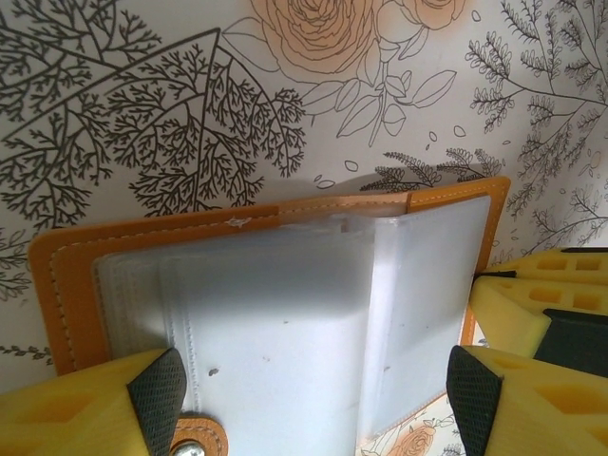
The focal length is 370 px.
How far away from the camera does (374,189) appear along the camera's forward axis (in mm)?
121

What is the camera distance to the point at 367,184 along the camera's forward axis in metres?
0.119

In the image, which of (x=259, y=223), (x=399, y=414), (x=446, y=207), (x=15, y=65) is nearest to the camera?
(x=15, y=65)

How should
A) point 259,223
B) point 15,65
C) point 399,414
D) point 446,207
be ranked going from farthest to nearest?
point 399,414 > point 446,207 > point 259,223 > point 15,65

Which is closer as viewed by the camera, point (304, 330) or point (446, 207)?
point (304, 330)

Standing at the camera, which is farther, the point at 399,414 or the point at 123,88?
the point at 399,414

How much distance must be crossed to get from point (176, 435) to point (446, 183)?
0.391 ft

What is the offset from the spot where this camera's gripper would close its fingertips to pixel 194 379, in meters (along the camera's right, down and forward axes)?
(-0.032, 0.005, 0.003)

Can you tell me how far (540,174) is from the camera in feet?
0.545

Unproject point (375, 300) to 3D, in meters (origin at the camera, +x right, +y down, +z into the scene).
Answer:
(0.022, 0.024, 0.121)

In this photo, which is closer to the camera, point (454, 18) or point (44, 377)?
point (44, 377)

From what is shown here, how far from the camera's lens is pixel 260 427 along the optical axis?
0.111 metres

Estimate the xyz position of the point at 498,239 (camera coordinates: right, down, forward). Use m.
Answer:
(0.086, 0.005, 0.165)

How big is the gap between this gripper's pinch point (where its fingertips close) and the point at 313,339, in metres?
0.015

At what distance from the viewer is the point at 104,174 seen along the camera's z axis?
0.269 ft

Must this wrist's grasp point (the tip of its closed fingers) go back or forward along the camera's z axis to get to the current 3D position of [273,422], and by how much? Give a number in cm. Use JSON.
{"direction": "forward", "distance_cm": 1.9}

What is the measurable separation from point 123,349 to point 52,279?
0.023 meters

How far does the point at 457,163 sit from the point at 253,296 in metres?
0.091

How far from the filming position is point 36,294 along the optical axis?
0.082 meters

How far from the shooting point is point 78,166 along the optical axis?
3.12 inches

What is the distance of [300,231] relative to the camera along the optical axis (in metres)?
0.103

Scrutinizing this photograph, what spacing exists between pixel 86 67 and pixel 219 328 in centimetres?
6.6

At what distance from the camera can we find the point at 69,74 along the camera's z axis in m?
0.074

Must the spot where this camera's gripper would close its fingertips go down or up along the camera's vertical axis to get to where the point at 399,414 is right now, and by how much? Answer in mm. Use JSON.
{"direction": "down", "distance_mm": 43}

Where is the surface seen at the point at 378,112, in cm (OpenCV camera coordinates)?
(2.2, -3.6, 11.3)

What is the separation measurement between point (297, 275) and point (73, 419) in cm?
5.7
